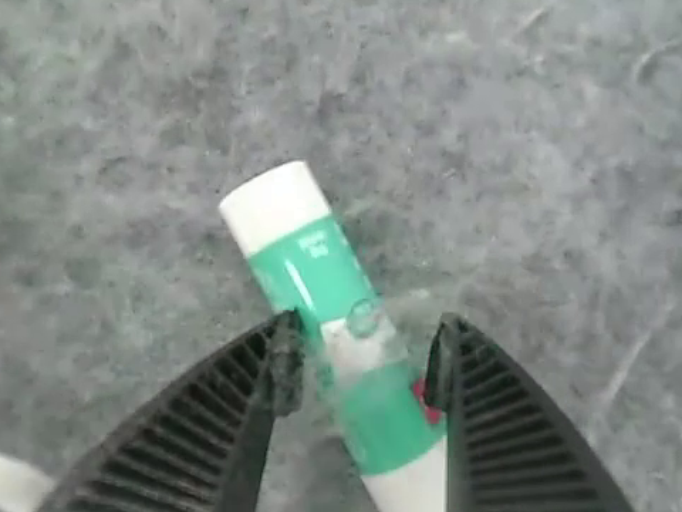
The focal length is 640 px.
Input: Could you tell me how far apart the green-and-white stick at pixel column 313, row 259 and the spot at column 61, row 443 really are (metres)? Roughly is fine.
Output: About 0.07 metres
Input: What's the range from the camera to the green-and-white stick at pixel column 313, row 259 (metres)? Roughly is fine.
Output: About 0.12 metres
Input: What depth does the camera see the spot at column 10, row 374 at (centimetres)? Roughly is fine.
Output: About 14 centimetres
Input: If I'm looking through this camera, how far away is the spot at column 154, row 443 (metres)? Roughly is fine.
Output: About 0.10 metres
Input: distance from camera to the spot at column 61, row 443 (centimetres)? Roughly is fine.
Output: About 14 centimetres
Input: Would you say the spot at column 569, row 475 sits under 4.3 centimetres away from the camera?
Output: No
